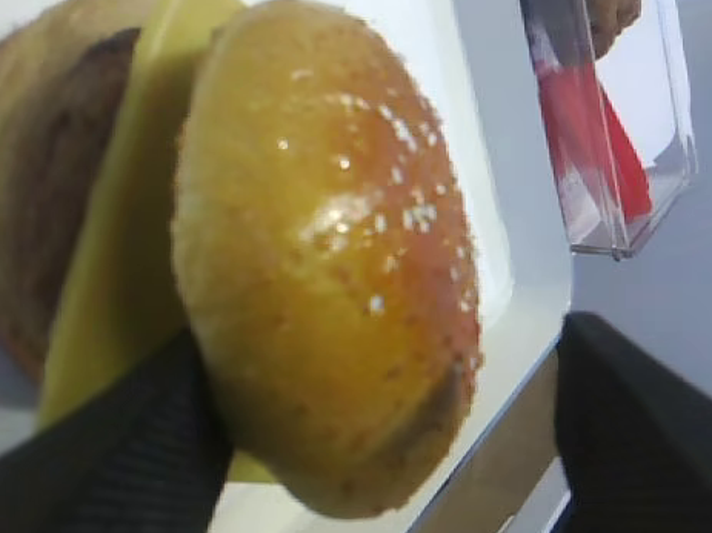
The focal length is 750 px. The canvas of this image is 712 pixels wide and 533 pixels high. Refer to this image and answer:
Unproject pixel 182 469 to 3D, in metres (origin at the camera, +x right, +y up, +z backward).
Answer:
(-0.022, -0.026, -0.099)

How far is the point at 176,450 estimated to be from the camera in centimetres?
9.7

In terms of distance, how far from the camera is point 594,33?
29.8 cm

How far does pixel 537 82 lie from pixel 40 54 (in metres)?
0.214

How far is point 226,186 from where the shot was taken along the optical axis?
0.097 metres

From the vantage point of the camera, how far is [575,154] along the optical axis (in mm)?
315

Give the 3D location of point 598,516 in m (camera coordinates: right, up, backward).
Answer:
(0.033, -0.034, -0.104)

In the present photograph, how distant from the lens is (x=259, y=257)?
9.5cm

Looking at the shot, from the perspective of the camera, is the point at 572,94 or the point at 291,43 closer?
the point at 291,43

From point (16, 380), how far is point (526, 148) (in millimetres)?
220

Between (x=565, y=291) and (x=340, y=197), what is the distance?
251 mm

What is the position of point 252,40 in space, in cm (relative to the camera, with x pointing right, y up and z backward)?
(-1.4, 3.1, -10.4)

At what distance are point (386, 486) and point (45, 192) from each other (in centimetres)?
7.6

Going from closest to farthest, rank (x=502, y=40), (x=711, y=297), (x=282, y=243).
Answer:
(x=282, y=243) < (x=502, y=40) < (x=711, y=297)

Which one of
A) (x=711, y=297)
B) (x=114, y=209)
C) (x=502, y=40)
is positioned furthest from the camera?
(x=711, y=297)

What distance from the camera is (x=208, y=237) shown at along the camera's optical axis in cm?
9.8

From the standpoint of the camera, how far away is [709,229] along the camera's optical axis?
4.563 ft

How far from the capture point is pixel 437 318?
111 millimetres

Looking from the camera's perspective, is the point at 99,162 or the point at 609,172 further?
the point at 609,172

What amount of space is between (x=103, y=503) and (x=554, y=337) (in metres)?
0.263

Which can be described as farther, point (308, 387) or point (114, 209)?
point (114, 209)

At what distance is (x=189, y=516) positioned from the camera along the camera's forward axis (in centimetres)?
10.4

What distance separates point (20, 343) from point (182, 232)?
0.188ft
